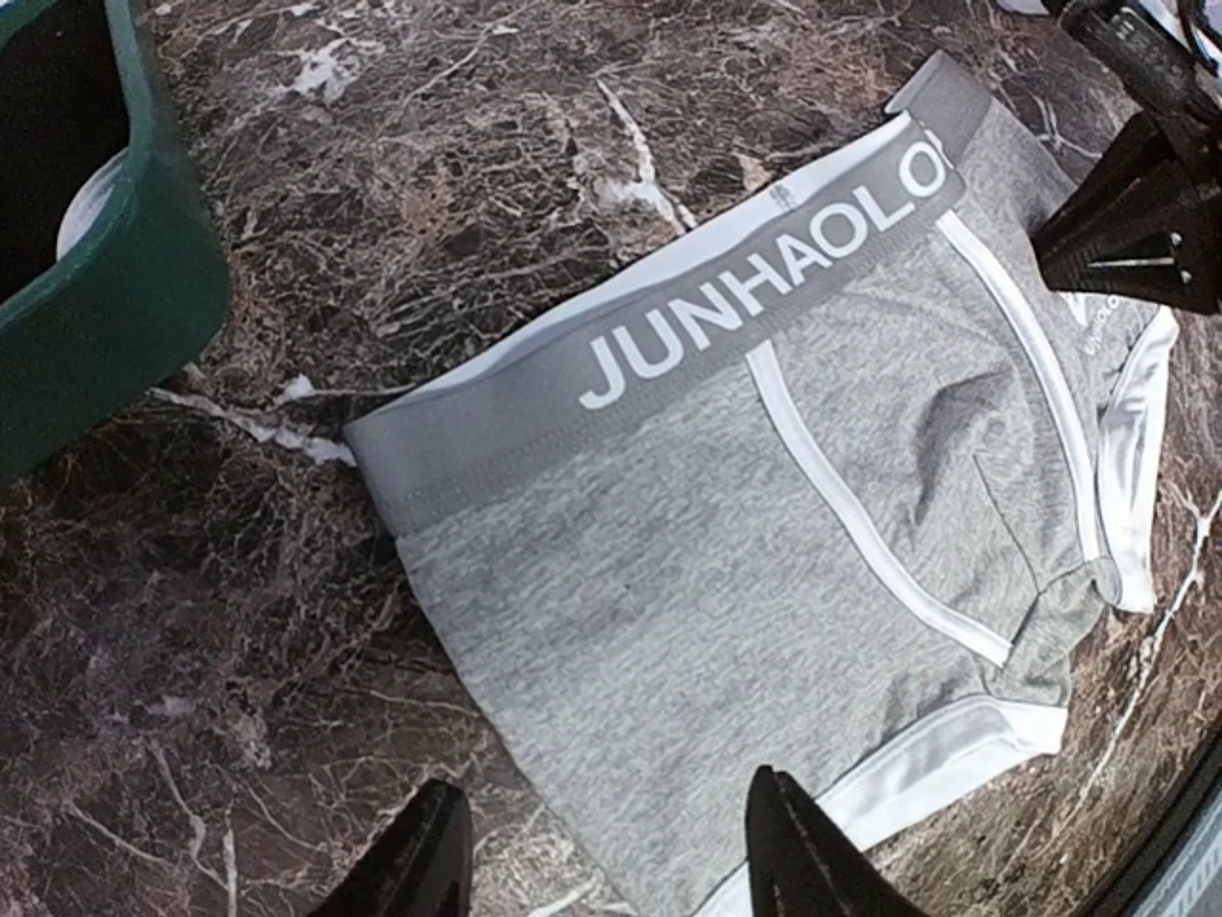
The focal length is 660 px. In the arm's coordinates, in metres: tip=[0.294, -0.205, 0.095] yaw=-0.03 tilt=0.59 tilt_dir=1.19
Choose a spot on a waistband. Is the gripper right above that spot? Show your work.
Waistband: pixel (631, 344)
Where the gripper would land: (541, 698)
Offset right in the image ≈ 0.027 m
Offset up in the image ≈ 0.099 m
Image right, in the arm's axes = (cos(yaw), sin(yaw)) = (cos(-0.03), sin(-0.03)) = (1.000, -0.030)
Image up, in the arm's axes = (-sin(yaw), cos(yaw)) = (0.030, 1.000)
Move = offset right × image right + offset up × image up = 0.027 × (1.000, -0.030) + 0.099 × (0.030, 1.000) = (0.030, 0.098) m
Target = tip + move = (0.294, -0.205) + (0.030, 0.098) = (0.324, -0.107) m
Distance to move = √(0.030² + 0.098²) = 0.102 m
Lined up (within 0.02 m)? 0.102 ≥ 0.02, so no
